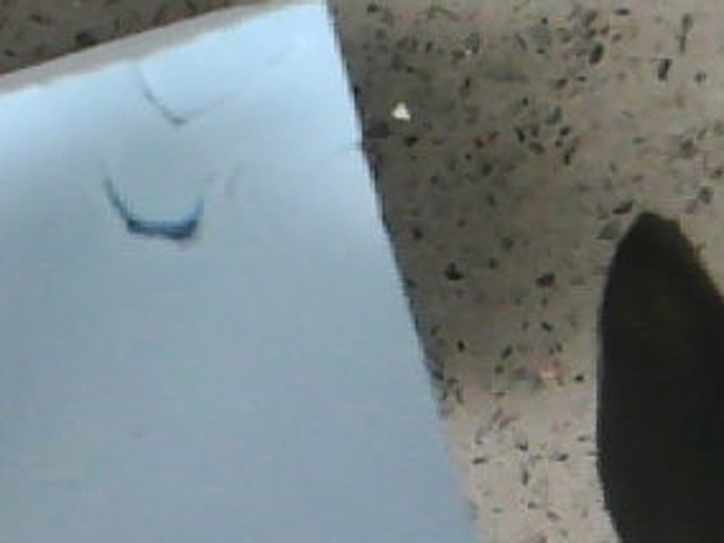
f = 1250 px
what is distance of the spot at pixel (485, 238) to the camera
18.7 cm
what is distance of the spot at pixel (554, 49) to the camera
18.4 cm
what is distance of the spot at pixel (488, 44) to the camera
18.2 cm
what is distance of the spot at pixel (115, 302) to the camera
11.7 cm
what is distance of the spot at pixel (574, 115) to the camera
18.7 cm
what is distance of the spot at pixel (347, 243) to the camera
12.1 cm
